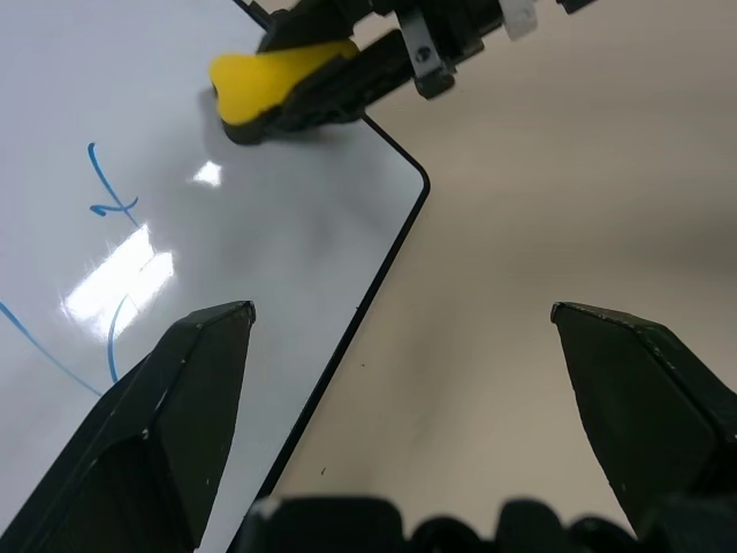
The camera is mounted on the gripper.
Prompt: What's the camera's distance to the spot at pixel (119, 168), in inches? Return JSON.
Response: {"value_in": 7}

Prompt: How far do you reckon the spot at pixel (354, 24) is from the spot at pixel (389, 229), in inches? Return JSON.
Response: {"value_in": 4}

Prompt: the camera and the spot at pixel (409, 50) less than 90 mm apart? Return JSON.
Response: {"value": false}

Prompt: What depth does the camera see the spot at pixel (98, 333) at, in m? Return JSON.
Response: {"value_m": 0.16}

